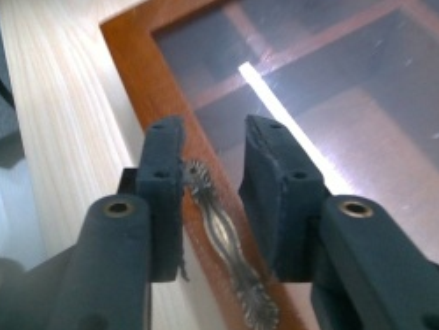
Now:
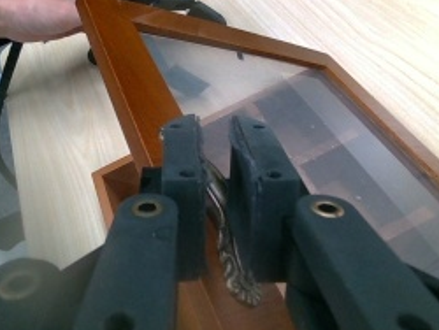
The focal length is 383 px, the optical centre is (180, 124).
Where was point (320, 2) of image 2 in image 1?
out of view
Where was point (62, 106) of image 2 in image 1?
out of view
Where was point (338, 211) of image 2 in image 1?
on the gripper
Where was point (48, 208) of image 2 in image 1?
[50, 100]
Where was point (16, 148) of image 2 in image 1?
[8, 37]
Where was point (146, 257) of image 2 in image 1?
on the gripper
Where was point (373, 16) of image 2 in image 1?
out of view
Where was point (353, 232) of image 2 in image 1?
on the gripper
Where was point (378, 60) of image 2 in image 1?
out of view
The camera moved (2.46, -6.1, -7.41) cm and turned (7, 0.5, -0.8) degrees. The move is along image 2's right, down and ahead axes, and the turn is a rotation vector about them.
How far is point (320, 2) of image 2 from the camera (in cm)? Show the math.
Match in image 1: out of view, so can't triangulate
Depth ~ 42.0 cm
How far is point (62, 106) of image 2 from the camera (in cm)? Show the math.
Match in image 1: out of view, so can't triangulate
Depth ~ 42.2 cm
